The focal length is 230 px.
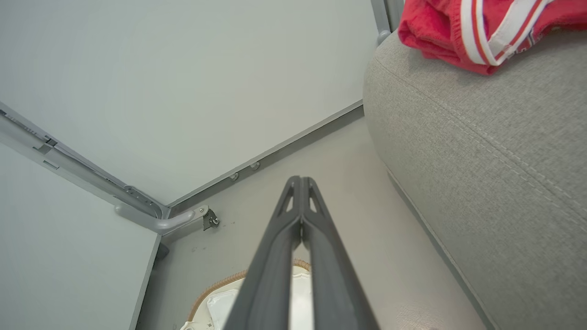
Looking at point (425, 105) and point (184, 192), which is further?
point (184, 192)

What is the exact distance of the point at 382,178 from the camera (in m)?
0.586

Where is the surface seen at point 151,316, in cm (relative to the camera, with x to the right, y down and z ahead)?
(-44.3, 47.7, 68.0)

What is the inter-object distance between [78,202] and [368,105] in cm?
78.3

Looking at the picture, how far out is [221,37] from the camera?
0.547m

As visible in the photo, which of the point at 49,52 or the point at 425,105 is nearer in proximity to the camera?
the point at 425,105

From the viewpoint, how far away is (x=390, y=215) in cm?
51.8

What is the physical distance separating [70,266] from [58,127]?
1.289 ft

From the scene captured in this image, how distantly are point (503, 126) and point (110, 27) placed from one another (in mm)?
718

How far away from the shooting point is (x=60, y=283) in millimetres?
488

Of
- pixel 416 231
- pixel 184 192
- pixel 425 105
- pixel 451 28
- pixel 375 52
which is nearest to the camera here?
pixel 451 28

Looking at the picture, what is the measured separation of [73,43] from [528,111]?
799 millimetres

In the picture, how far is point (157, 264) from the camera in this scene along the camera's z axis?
819mm

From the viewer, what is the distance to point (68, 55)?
0.505 m

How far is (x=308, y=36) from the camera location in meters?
0.576

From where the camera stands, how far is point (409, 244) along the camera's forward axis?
459mm

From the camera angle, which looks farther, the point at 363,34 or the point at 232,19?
the point at 363,34

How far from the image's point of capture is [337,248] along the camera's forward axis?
67 millimetres

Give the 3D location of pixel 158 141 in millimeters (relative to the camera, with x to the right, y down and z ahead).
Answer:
(-425, -69, 701)

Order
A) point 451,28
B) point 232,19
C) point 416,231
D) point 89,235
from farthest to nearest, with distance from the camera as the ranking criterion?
1. point 89,235
2. point 232,19
3. point 416,231
4. point 451,28

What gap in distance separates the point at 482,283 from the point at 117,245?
83.4 cm

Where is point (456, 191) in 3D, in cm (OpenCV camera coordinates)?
(15.7, 2.7, 21.4)

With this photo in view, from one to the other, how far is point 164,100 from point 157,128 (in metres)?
0.101
